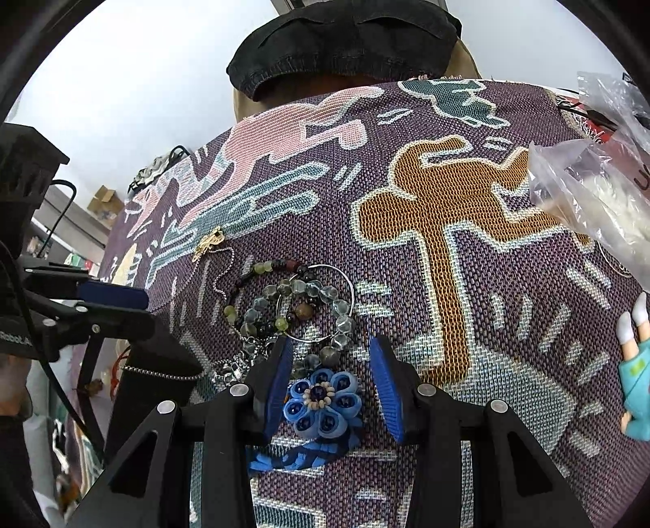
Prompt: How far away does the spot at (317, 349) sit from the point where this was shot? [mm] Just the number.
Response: 137

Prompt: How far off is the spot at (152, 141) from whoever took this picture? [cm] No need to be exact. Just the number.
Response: 130

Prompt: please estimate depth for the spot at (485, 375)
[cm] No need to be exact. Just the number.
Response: 10

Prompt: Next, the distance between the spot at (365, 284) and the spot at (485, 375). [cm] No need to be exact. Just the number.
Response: 8

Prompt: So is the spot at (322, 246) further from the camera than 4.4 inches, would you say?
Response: Yes

